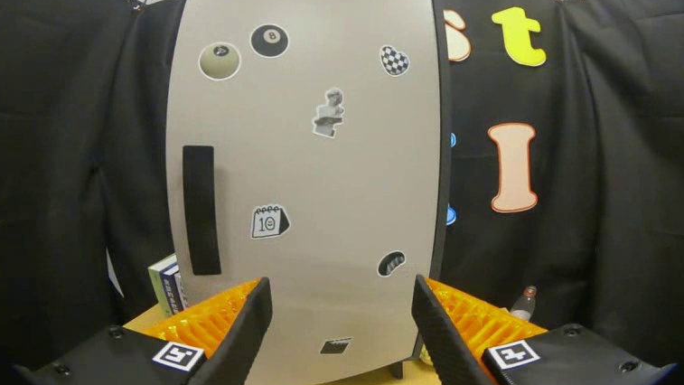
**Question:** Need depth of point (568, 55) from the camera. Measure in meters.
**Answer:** 0.760 m

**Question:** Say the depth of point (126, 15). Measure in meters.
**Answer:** 0.748 m

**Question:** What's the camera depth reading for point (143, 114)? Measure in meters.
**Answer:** 0.810 m

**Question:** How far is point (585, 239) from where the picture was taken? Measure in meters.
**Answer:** 0.786 m

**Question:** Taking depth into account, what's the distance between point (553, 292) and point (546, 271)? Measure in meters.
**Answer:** 0.115 m

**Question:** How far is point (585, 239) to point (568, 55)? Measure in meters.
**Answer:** 0.797 m

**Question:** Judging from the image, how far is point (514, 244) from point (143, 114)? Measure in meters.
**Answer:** 1.327 m

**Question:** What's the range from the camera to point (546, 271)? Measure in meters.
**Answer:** 0.815 m

